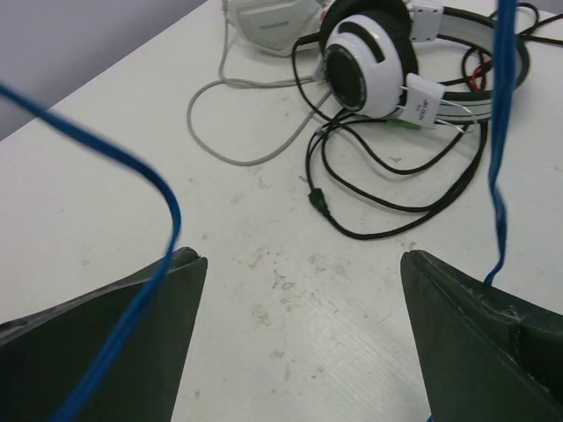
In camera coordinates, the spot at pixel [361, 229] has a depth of 13 inches.
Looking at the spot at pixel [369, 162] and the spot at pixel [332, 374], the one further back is the spot at pixel [369, 162].
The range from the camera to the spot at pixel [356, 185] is 14 inches.
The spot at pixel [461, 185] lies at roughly 13 inches from the camera.
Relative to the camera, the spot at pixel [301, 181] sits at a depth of 15 inches.
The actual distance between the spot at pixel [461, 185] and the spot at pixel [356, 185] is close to 4 inches.
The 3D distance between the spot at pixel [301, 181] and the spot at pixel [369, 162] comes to 3 inches.
